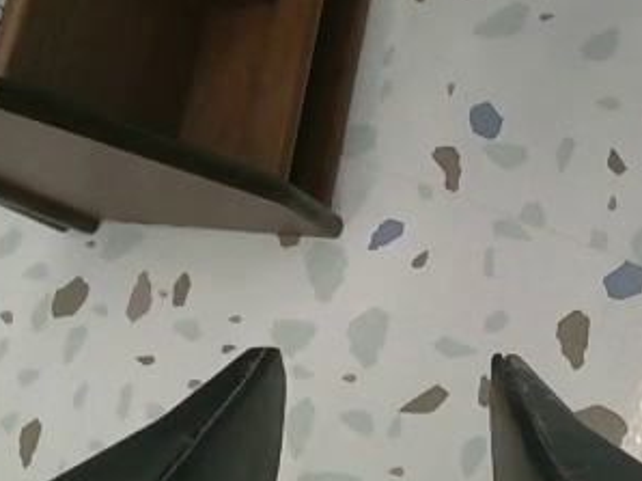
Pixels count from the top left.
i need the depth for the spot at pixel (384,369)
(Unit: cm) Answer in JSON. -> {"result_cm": 30.5}
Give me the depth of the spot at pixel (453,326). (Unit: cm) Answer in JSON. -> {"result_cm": 29.7}
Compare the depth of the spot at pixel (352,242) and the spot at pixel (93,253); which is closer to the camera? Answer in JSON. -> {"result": "spot at pixel (352,242)"}
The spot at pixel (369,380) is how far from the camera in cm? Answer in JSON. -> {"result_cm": 30.7}
